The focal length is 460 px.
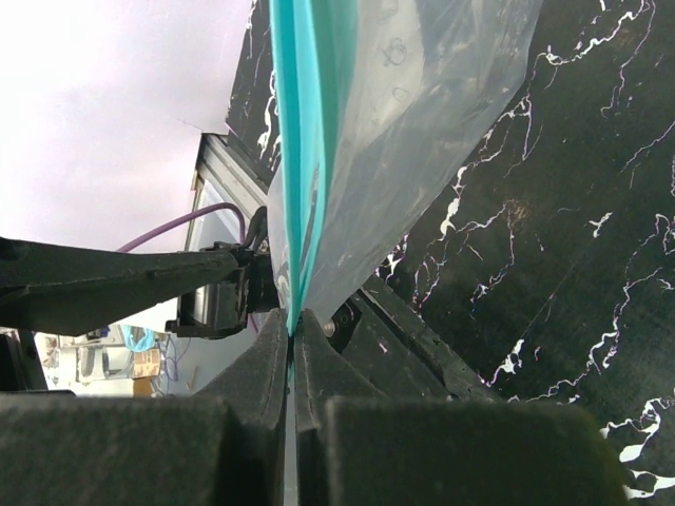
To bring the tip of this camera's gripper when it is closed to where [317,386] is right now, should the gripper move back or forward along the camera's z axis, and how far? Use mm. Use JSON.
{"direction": "back", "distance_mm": 65}

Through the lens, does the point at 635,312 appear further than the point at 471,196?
No

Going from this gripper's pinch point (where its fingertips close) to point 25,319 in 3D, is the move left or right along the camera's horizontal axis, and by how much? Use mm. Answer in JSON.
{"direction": "left", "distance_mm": 85}

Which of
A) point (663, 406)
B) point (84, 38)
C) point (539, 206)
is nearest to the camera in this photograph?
point (663, 406)

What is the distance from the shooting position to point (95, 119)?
0.586 meters

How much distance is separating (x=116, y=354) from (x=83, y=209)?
32.0cm

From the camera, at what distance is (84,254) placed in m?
0.143

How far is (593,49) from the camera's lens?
274 millimetres

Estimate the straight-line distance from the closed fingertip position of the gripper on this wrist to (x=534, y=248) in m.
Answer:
0.210

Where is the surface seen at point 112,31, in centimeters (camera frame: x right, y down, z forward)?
(-27.6, -27.2, 53.6)

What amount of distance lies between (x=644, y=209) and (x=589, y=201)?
0.093 ft

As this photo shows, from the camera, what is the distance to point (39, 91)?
531 mm

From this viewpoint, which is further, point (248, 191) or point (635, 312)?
point (248, 191)

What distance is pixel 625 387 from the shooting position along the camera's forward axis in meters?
0.263

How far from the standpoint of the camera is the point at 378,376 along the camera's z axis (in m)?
0.419

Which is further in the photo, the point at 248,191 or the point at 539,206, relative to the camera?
the point at 248,191

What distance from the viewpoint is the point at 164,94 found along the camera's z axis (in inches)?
24.35

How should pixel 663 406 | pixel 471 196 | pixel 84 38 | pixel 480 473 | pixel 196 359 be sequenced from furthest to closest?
pixel 196 359 > pixel 84 38 > pixel 471 196 > pixel 663 406 > pixel 480 473

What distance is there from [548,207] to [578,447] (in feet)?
0.944

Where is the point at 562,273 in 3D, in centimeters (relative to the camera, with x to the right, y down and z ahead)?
(13.6, 1.3, 28.9)

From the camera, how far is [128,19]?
1.767ft

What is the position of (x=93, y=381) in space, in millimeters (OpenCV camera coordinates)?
(-455, 239, 810)

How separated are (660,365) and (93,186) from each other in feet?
2.196

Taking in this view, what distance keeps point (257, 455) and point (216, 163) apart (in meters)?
0.675

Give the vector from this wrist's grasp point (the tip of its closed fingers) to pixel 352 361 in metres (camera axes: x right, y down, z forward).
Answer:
(0.029, 0.085, 0.299)

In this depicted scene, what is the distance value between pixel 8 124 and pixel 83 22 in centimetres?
15.8

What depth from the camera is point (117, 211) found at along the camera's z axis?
2.232 feet
